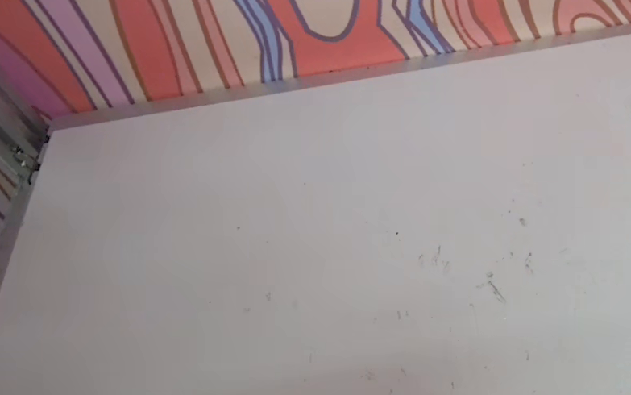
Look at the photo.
Camera-to-pixel (302,335) range? Round it. Roughly 33cm.
distance from camera to pixel (420,155)? Round it. Estimated at 39cm.
What is the depth value of pixel (354,253)? Round it. 35cm, roughly.
Now find how far pixel (354,253) is from pixel (420,155). Round it. It's about 9cm.
What's the camera depth reading for pixel (318,288)? Round it. 34cm.
I need to know: is pixel (490,103) nearer the camera than pixel (393,300) is? No.
how far apart pixel (393,300) and pixel (383,172)
Round it. About 10cm, straight-line.
